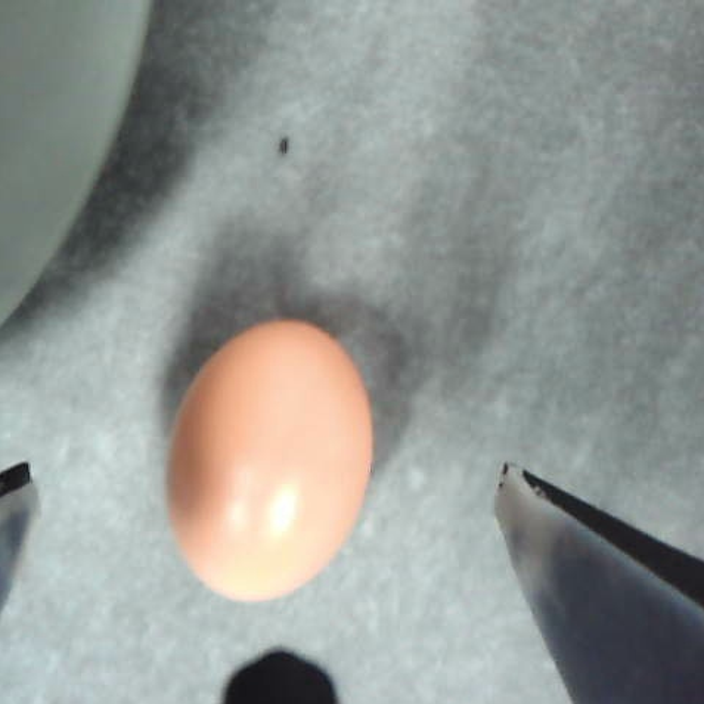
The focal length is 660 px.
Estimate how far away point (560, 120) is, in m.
0.153
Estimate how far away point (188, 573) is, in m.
0.172
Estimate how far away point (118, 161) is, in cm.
16.7
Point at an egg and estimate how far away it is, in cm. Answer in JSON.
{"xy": [273, 428], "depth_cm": 13.1}
